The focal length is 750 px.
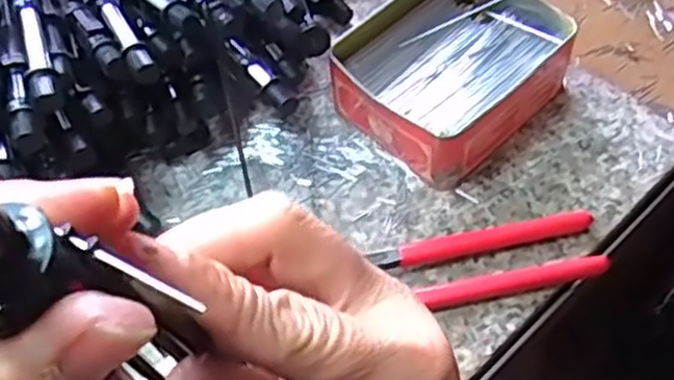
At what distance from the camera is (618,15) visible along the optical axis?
0.531m

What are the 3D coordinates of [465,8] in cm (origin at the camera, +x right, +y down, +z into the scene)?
(8.1, -11.4, 47.4)

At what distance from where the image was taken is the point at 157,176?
451 mm

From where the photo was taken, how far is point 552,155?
17.15 inches

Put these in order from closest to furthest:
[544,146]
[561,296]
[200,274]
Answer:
1. [200,274]
2. [561,296]
3. [544,146]

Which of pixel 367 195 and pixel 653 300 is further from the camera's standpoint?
pixel 653 300

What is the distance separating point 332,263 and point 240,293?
0.030 meters

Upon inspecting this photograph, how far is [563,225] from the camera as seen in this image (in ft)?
1.321

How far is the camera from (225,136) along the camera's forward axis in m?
0.466

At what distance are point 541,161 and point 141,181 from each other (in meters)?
0.236

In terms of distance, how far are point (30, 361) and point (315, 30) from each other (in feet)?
1.102

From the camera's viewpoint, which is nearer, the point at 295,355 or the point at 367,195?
the point at 295,355

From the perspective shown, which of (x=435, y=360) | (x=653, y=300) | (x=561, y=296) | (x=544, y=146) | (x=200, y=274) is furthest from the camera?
(x=653, y=300)

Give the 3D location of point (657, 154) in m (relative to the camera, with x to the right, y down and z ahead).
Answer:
(0.188, -0.021, 0.430)

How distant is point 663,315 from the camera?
3.170 feet

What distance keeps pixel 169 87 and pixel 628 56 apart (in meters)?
0.306

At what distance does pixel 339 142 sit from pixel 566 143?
0.444 feet

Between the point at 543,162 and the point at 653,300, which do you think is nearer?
the point at 543,162

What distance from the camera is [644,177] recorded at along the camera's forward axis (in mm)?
423

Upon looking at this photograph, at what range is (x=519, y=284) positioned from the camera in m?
0.388

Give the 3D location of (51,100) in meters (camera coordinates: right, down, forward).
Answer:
(-0.127, -0.039, 0.342)

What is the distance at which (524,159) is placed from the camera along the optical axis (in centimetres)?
43.6
